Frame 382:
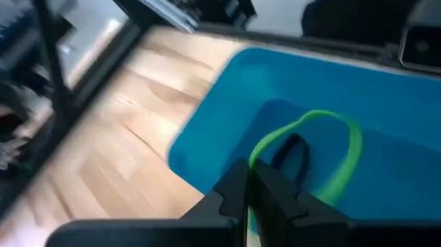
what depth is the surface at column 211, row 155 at 23.2cm
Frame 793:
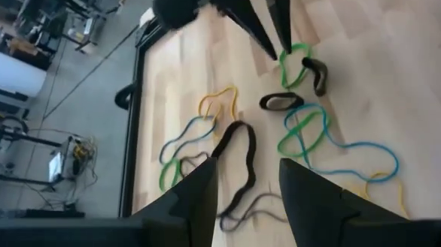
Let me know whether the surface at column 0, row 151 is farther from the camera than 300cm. yep
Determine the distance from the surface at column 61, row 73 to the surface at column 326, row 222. 597.5cm
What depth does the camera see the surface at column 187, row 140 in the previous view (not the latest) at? 20.9cm
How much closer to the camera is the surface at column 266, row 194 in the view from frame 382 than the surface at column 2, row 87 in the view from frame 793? 462.6cm
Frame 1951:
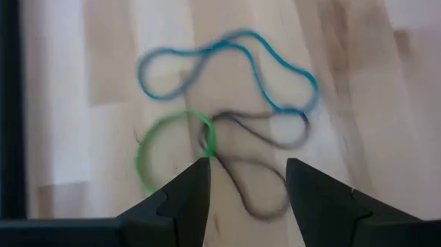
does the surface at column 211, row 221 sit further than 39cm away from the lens nope
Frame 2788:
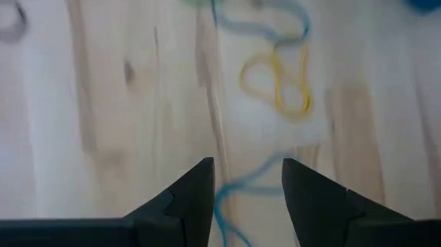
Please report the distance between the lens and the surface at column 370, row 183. 21.5cm
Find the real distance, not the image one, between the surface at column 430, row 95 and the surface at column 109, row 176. 30.2cm
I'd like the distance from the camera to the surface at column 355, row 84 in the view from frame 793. 27.2cm
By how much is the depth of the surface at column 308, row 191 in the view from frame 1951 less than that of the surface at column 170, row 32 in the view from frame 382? 34.6cm
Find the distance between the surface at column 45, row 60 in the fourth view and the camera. 22.1cm
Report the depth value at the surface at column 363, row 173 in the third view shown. 14.8cm
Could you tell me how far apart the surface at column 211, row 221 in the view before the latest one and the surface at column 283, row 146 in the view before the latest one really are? 6.8cm
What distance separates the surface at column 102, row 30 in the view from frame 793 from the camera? 419.3cm
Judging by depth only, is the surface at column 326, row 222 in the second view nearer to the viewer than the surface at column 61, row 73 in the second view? yep
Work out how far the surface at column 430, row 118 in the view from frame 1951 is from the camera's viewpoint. 14.6cm
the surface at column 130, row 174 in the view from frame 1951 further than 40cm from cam nope
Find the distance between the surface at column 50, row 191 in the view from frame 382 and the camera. 37.3cm
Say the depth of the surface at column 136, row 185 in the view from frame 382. 29.6cm
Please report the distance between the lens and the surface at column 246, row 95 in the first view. 24.5cm
